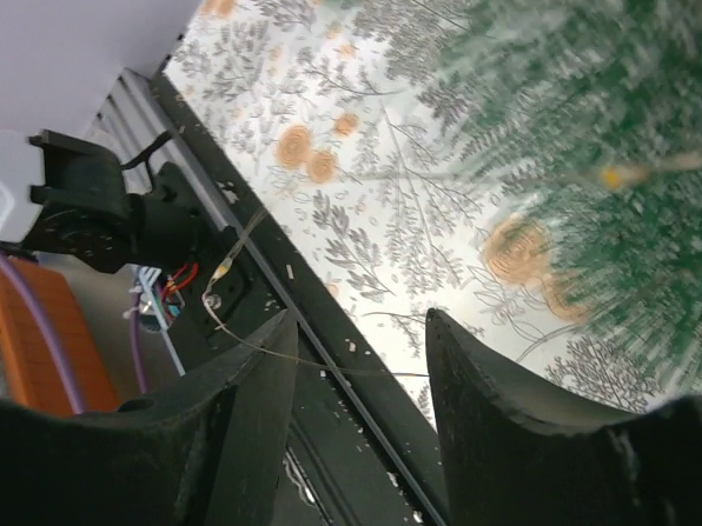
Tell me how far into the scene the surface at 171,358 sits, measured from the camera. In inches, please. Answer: 17.4 inches
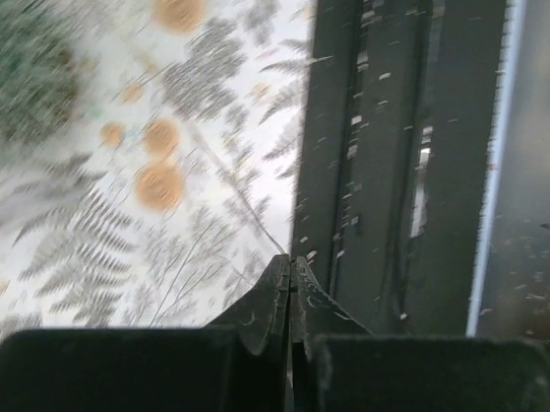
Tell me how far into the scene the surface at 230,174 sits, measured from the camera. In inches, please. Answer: 13.2 inches
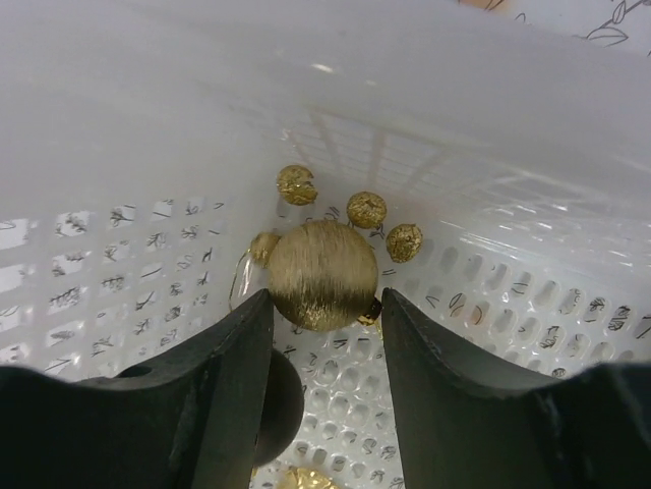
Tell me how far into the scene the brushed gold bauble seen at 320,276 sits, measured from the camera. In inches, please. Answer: 5.1 inches
